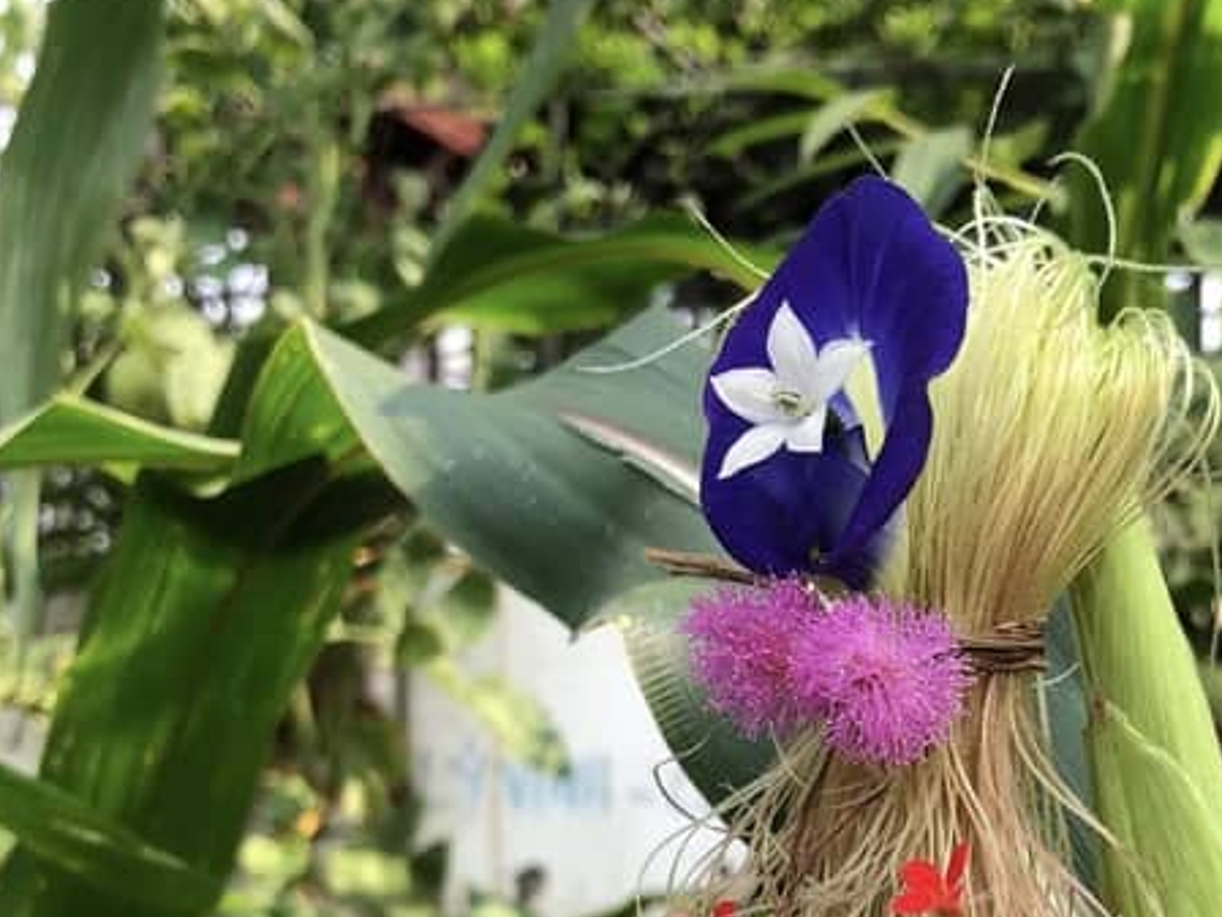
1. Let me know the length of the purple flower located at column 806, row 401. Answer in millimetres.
44
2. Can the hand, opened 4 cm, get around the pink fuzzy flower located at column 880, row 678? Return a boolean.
True
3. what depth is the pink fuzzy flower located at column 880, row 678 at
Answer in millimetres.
313
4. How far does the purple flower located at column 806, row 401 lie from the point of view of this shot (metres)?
0.313
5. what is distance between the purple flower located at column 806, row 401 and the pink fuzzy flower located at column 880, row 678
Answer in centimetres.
3.1
